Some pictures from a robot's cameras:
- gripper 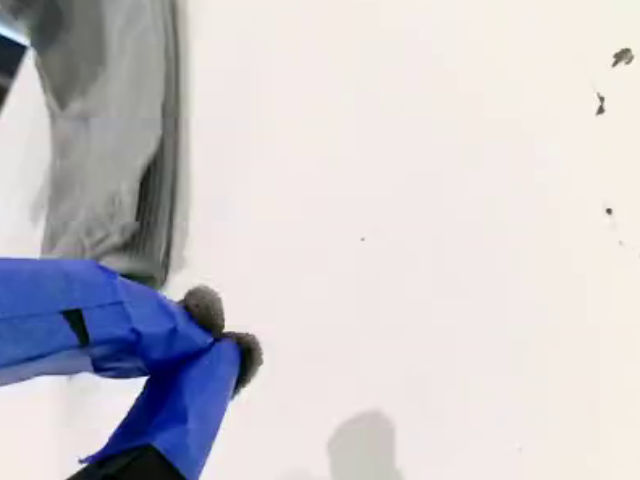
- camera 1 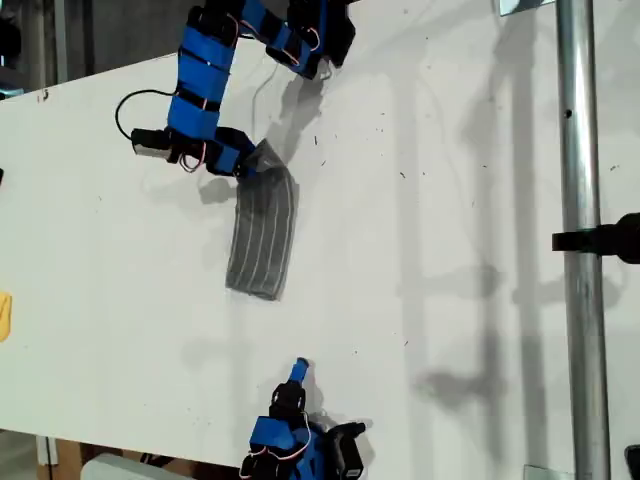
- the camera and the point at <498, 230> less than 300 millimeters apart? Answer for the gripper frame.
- yes
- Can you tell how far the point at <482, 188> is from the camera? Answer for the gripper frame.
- 155 millimeters
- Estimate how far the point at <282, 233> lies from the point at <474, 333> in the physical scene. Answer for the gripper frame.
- 84 millimeters
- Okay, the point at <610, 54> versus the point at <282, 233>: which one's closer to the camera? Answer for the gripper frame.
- the point at <610, 54>
